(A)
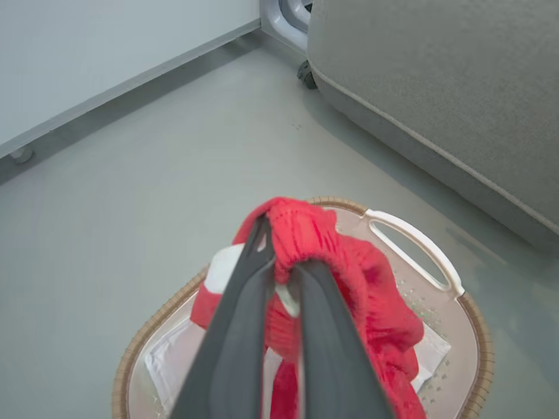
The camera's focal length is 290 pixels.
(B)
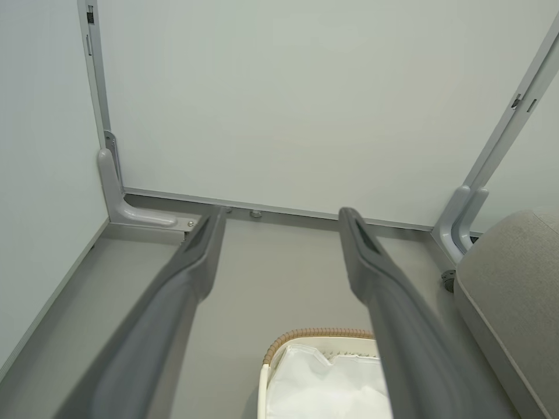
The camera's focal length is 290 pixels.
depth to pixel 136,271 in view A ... 409 millimetres.
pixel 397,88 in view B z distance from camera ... 636 millimetres.
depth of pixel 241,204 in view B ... 798 millimetres.
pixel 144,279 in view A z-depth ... 404 millimetres.
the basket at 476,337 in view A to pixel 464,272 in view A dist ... 200 millimetres.
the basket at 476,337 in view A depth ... 249 millimetres.
